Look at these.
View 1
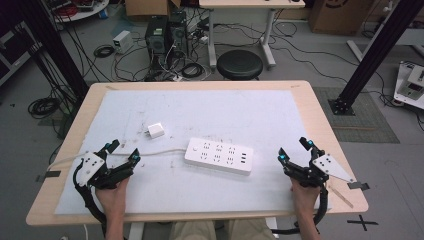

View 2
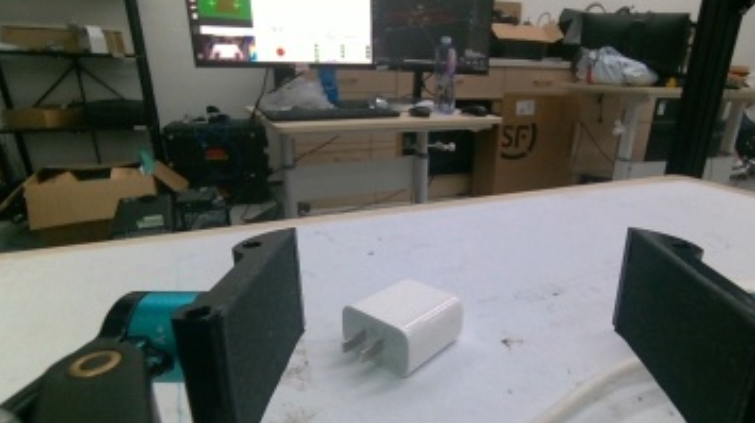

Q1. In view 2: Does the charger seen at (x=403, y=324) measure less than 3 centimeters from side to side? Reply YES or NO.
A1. NO.

